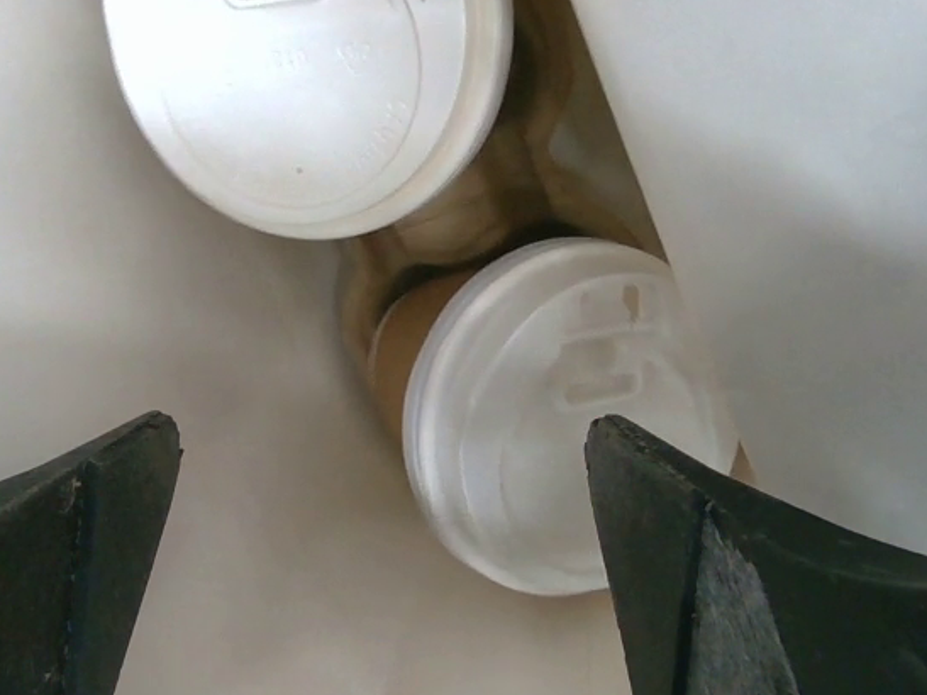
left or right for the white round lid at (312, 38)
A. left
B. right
A. left
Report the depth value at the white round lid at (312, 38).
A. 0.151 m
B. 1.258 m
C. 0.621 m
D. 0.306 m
A. 0.151 m
